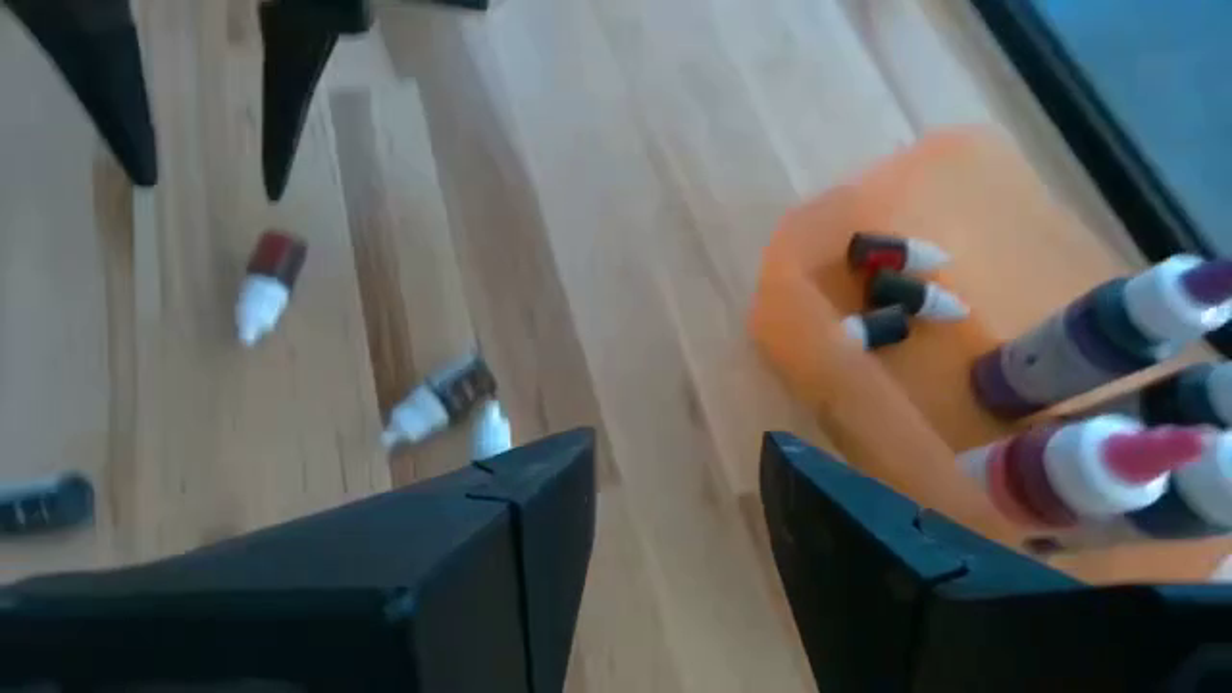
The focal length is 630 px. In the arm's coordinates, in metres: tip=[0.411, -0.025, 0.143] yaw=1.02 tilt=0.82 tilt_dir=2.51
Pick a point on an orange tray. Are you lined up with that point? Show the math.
Orange tray: at (955, 193)
Where the gripper would land if lowered vertically: (623, 562)
Error right in the picture: about 0.154 m
Error up in the picture: about 0.162 m
Picture right, in the arm's axes = (cos(yaw), sin(yaw)) = (cos(1.02), sin(1.02)) = (0.523, 0.852)
Picture up, in the arm's axes = (-sin(yaw), cos(yaw)) = (-0.852, 0.523)
Move = error right * picture right + error up * picture up = 0.154 * (0.523, 0.852) + 0.162 * (-0.852, 0.523) = (-0.057, 0.216) m
Target = tip + move = (0.411, -0.025) + (-0.057, 0.216) = (0.354, 0.191) m
Length of the move = sqrt((-0.057)^2 + 0.216^2) = 0.223 m
Lined up (within 0.02 m)? 0.223 >= 0.02, so no
